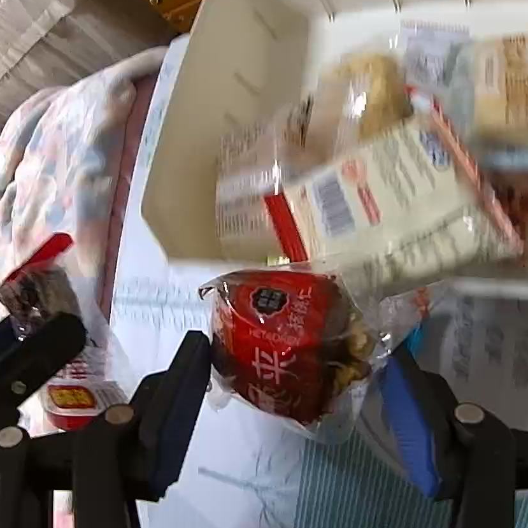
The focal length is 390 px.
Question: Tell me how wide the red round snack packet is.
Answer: 0.044 meters

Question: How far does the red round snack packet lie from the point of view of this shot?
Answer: 0.100 meters

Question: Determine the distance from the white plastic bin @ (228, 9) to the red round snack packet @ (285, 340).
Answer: 0.276 meters

